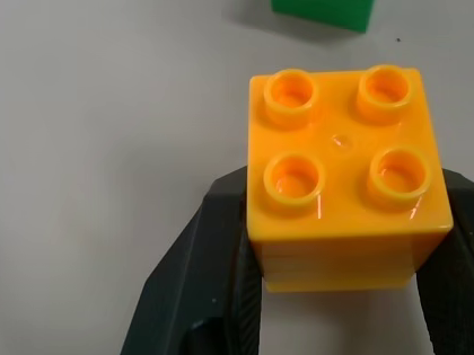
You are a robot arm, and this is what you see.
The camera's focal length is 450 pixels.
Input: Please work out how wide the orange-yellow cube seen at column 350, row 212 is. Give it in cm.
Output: 3.2 centimeters.
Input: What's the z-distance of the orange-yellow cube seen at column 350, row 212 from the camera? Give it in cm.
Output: 7.1 centimeters.
